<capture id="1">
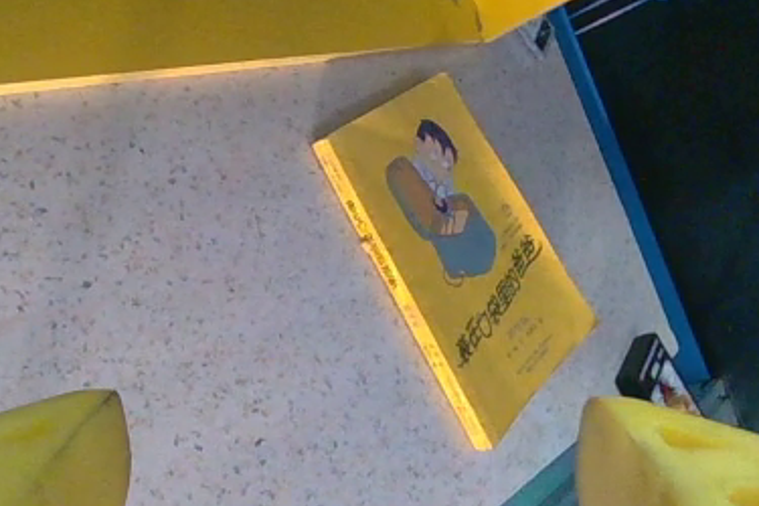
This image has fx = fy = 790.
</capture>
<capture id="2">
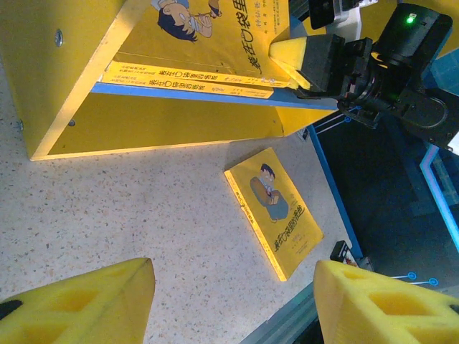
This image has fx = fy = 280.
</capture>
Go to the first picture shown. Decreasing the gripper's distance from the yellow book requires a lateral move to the right.
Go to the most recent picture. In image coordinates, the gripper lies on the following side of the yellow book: right.
